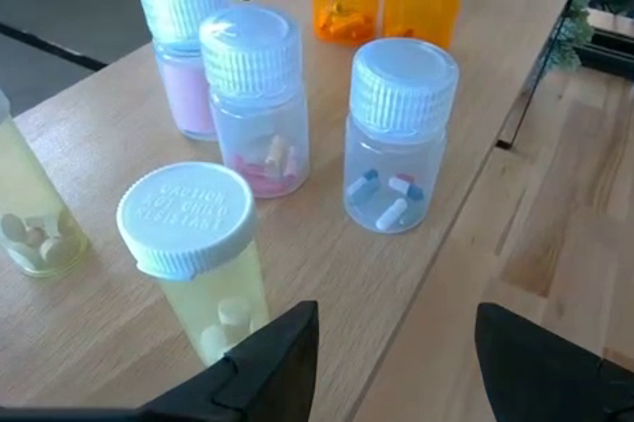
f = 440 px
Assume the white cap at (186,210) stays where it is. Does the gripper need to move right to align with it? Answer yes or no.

no

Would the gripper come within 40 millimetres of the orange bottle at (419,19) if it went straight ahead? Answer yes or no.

no

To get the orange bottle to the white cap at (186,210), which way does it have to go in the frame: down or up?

down

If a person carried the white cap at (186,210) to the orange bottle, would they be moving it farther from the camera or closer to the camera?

farther

